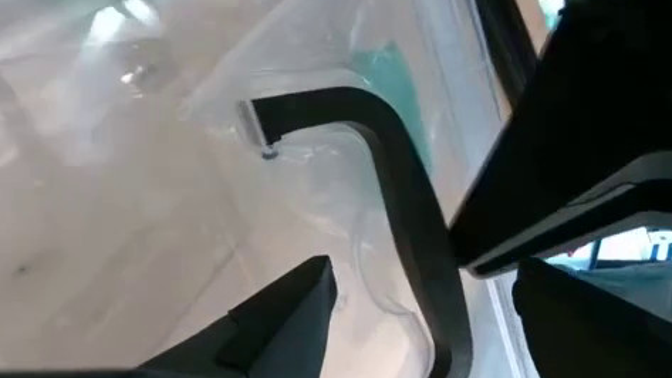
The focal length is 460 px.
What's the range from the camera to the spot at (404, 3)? 39.2 centimetres
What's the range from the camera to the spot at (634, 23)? 9.2 centimetres
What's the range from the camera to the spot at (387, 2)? 37.7 centimetres
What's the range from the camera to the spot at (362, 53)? 35.2 centimetres
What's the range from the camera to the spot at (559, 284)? 8.4 centimetres
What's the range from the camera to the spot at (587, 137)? 10.5 centimetres
